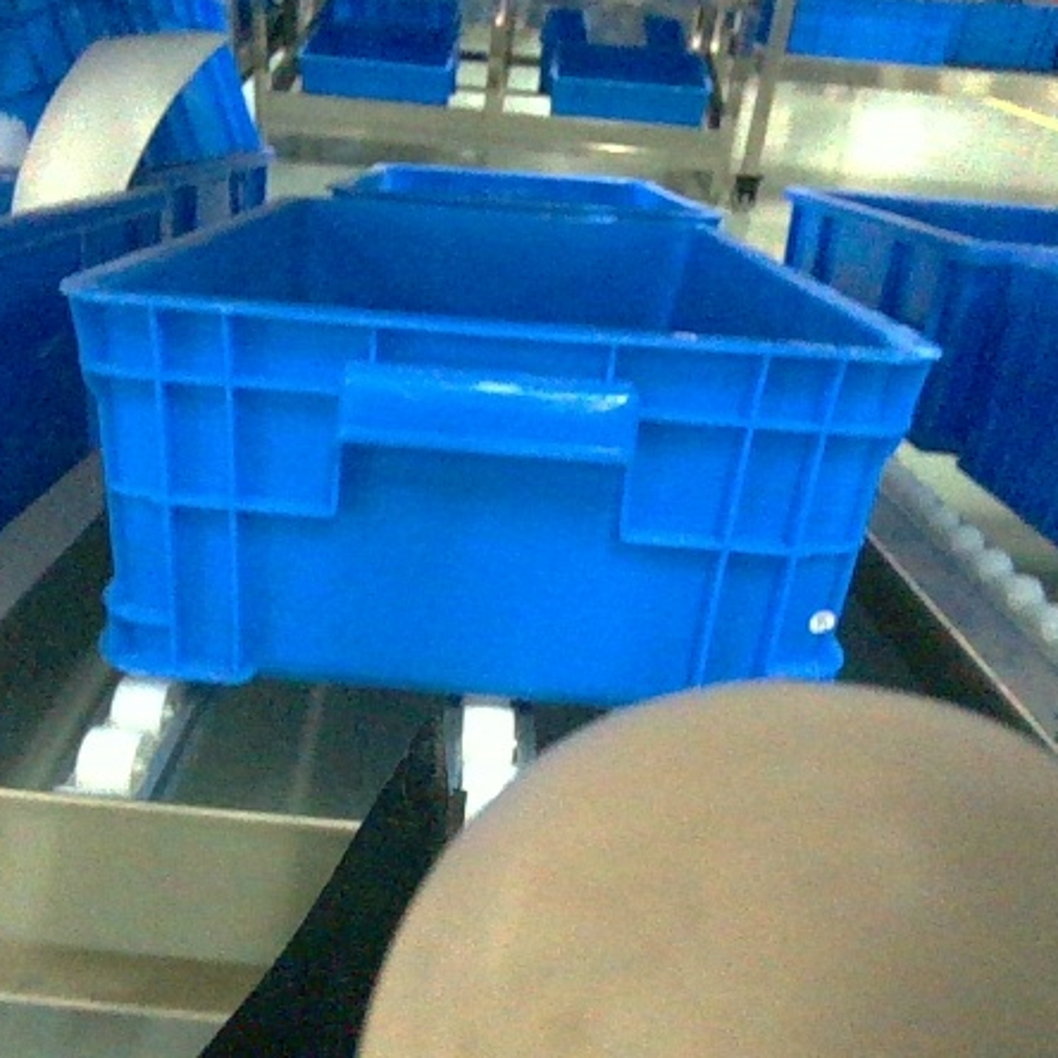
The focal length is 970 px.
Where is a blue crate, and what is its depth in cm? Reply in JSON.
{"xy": [442, 449], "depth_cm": 32.6}
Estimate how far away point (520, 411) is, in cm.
32.5
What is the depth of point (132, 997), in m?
0.352
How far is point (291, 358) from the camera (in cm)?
34.0
